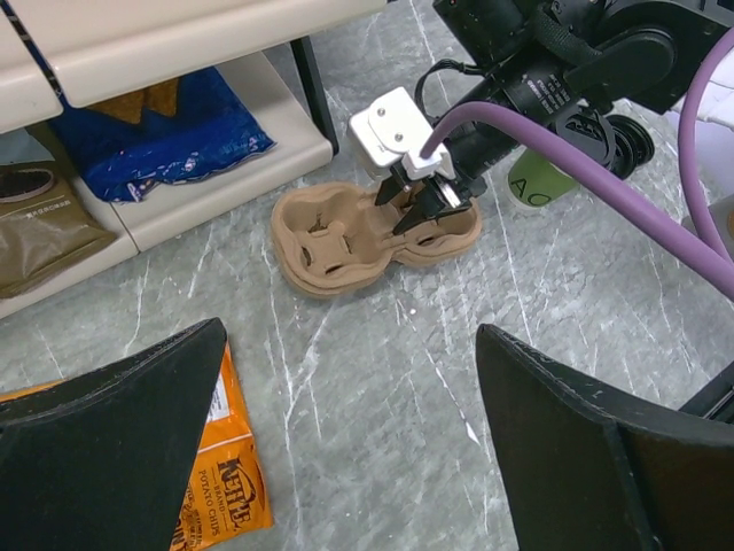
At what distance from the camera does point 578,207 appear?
61.4 cm
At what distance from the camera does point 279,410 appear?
42.1 cm
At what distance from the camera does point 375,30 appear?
62.6 cm
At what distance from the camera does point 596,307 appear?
56.4 cm
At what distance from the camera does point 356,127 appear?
28.0 cm
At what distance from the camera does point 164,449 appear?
10.6 cm
